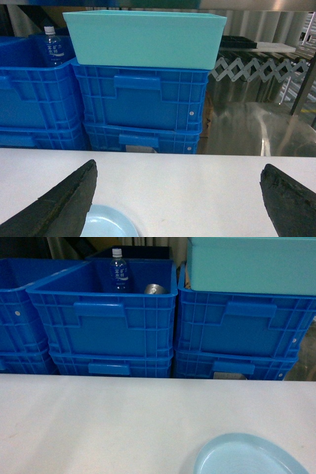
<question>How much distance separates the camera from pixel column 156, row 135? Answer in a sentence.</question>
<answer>In this image, the depth of pixel column 156, row 135 is roughly 50.9 centimetres.</answer>
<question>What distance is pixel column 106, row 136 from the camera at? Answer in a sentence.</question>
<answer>Measured from the camera, pixel column 106, row 136 is 52.6 centimetres away.</answer>
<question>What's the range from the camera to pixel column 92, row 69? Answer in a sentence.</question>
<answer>The image puts pixel column 92, row 69 at a depth of 43.7 centimetres.</answer>
